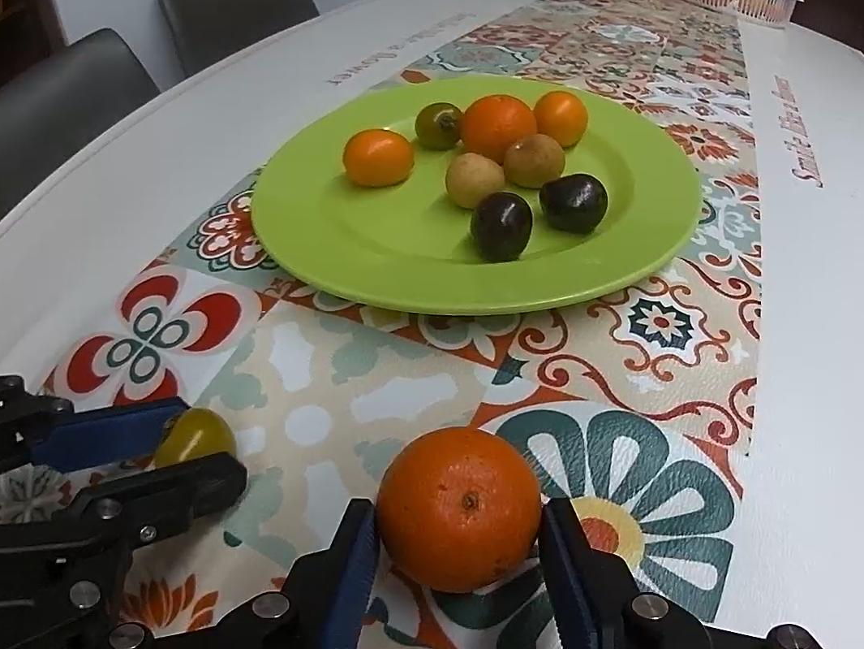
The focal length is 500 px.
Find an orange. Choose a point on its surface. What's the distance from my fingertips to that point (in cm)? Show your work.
Where the fingertips would meet: at (463, 514), depth ≈ 12.9 cm
Orange: at (458, 504), depth ≈ 10.8 cm
Ahead = object depth - fingertip depth = 10.8 - 12.9 = -2.1 cm
Right of the fingertips ≈ -0.1 cm
Down from the fingertips ≈ -0.8 cm
Distance = sqrt(ahead^2 + right^2 + down^2) = sqrt((-2.1)^2 + (-0.1)^2 + (-0.8)^2) = 2.2 cm
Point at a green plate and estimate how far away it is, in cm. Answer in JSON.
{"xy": [391, 248], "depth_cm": 20.3}
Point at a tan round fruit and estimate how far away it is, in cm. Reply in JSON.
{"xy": [472, 178], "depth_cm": 20.2}
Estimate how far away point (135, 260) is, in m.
0.232
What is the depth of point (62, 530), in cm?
8.2
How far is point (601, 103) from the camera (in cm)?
26.2
